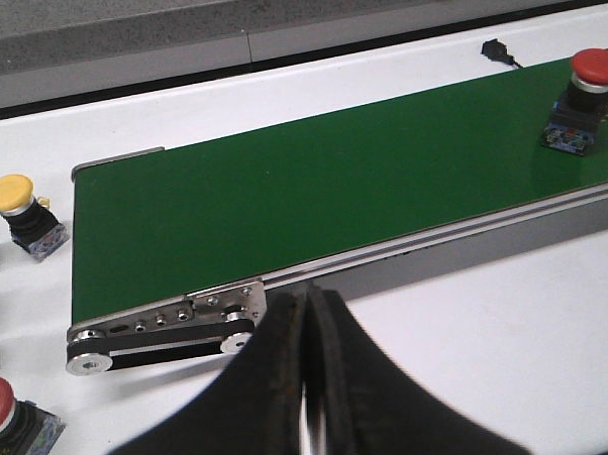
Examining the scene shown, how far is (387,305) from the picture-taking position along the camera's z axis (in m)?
0.404

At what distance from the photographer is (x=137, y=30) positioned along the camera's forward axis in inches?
20.79

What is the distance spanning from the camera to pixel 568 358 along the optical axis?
0.369 meters

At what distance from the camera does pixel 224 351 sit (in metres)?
0.356

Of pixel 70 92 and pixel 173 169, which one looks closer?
pixel 173 169

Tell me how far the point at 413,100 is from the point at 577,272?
201 mm

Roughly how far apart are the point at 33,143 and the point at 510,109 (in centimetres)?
48.8

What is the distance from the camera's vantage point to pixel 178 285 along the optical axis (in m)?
0.343

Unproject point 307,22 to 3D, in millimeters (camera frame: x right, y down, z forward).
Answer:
(4, -241, 577)

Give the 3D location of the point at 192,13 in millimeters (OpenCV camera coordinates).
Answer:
(-120, -230, 527)

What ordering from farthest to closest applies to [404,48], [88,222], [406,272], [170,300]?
[404,48] → [406,272] → [88,222] → [170,300]

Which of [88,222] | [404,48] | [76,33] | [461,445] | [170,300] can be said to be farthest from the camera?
[404,48]

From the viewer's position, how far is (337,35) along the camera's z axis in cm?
60.5

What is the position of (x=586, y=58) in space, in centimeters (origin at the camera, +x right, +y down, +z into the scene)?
(20.2, -12.2, 35.4)

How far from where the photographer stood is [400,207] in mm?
374

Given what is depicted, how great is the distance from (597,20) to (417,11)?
0.241 m

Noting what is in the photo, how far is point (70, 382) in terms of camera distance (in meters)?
0.376

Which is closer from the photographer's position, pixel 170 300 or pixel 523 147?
pixel 170 300

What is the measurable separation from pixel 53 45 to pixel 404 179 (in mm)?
398

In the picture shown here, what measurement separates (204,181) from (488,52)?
405 mm

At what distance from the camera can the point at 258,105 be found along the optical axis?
1.859 feet

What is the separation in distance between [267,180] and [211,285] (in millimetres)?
103
